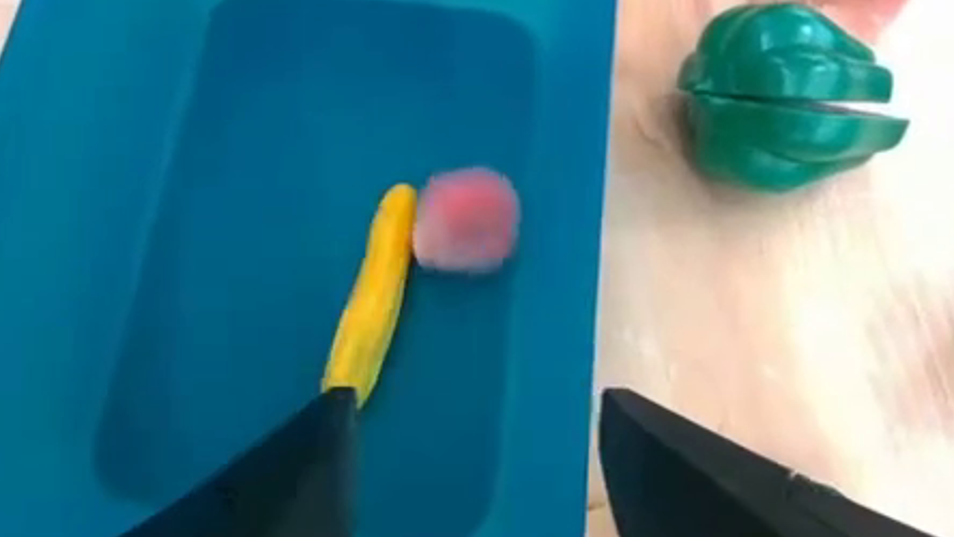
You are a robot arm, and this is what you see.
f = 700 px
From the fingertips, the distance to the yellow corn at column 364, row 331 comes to 79mm.
